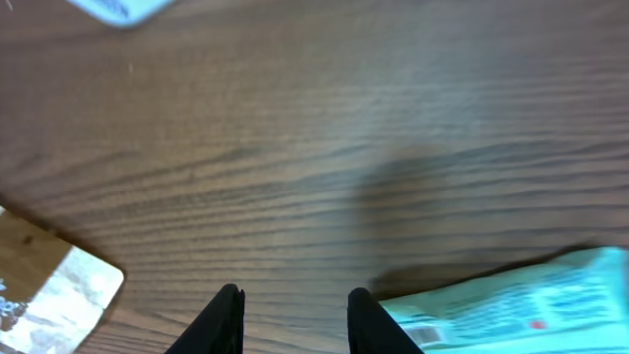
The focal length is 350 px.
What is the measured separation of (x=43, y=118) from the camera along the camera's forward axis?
0.269 m

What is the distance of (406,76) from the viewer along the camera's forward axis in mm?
202

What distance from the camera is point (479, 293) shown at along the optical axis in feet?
0.635

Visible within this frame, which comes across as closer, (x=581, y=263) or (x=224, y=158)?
(x=581, y=263)

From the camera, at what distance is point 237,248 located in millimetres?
233

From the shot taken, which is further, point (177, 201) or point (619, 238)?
point (177, 201)

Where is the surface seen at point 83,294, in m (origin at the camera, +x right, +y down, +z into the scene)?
(-0.166, 0.084, 0.243)

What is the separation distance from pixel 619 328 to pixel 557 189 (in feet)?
0.242

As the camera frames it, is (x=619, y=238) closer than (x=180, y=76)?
Yes

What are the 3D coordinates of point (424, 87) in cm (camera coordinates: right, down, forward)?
(6.3, -5.1, 20.0)

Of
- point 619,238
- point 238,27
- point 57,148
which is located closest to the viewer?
point 619,238

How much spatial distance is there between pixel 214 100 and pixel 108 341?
20.6 cm

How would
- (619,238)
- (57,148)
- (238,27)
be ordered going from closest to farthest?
1. (619,238)
2. (238,27)
3. (57,148)

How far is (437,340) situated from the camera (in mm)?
194

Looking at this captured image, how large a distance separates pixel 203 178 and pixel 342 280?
0.115 meters

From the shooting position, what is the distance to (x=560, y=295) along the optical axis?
7.14 inches

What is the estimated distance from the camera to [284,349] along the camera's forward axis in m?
0.229

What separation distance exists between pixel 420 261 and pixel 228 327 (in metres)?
0.157

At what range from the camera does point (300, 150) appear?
21.9 cm

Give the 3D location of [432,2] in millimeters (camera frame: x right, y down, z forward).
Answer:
(66, -98, 197)

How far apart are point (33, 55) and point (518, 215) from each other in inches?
14.28

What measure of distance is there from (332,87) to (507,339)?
17.0 cm

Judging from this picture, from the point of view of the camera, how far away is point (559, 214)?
187 mm
